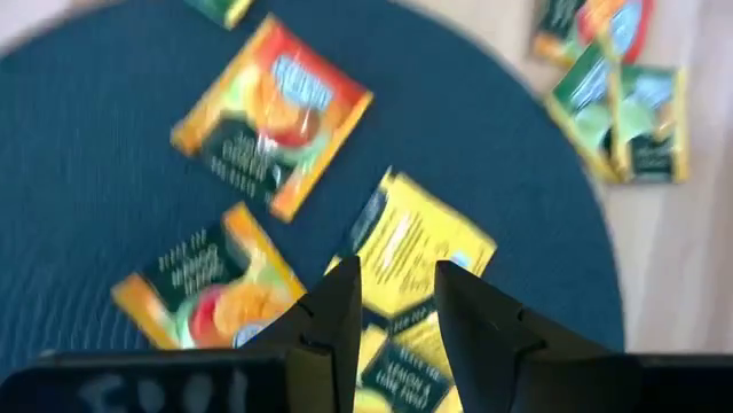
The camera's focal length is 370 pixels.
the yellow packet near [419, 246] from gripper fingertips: 0.088m
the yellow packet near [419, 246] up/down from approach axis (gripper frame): down 0.029m
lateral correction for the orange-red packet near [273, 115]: left
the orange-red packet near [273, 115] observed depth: 0.180m
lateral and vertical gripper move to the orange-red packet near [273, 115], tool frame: left 0.057m / up 0.037m
